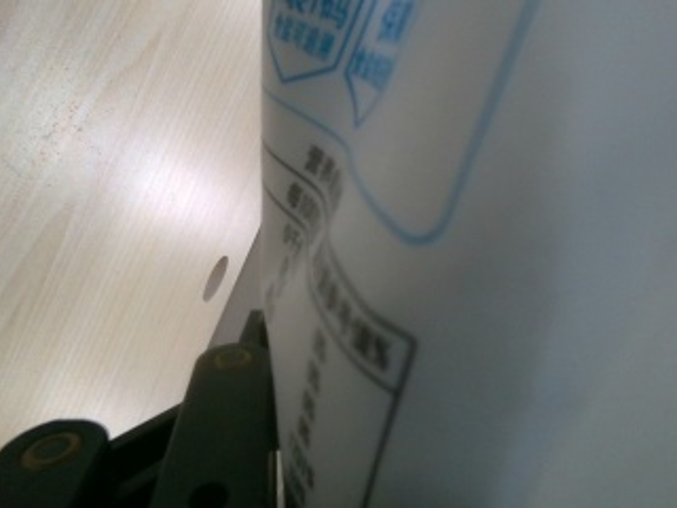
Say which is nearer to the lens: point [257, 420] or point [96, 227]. point [257, 420]
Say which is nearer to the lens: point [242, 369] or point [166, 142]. point [242, 369]
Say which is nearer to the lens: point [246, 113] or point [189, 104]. point [189, 104]
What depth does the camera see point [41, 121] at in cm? 16.6 cm
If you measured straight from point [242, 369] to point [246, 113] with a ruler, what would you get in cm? 31.1 cm
